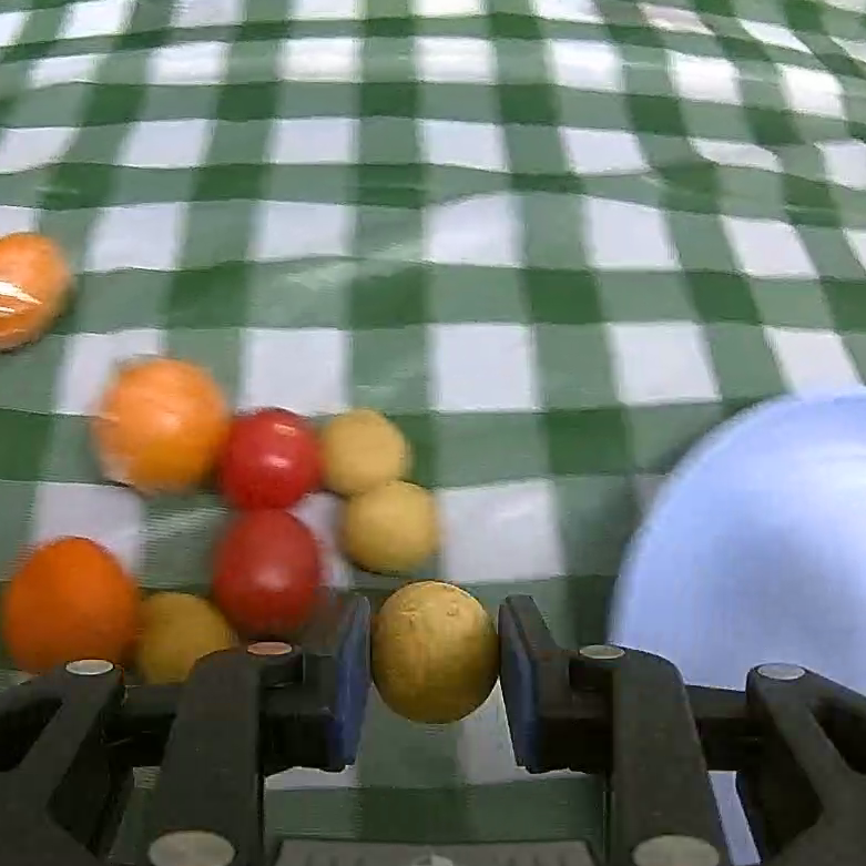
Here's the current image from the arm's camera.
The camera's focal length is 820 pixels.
Looking at a transparency of this image from the side where it reads correctly, is the light blue plate at (x=796, y=537) to the right or left?
right
A list sorted from nearest to farthest from the camera puts the round tan-yellow fruit at (x=434, y=652) before the tan round fruit at (x=390, y=527). Is that order wrong or correct?
correct
